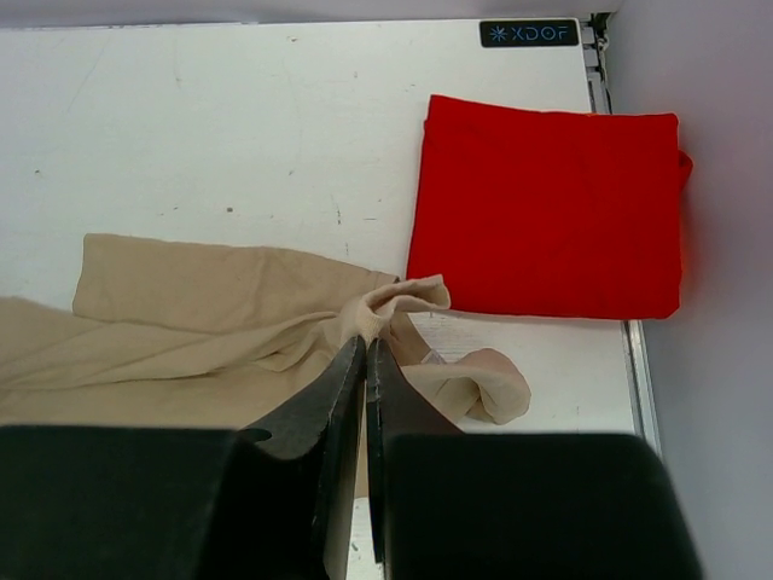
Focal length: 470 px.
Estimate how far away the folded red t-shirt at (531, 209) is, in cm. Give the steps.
True span ≈ 23.1 cm
Opposite edges: (417, 201), (681, 221)
Span in the image = sqrt((681 - 417)^2 + (221 - 201)^2) = 265 px
Distance = focal length * true span / span in the image = 470 * 23.1 / 265 = 41.0 cm
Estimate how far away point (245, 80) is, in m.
0.516
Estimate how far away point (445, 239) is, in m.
0.442
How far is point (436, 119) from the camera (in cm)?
46.1
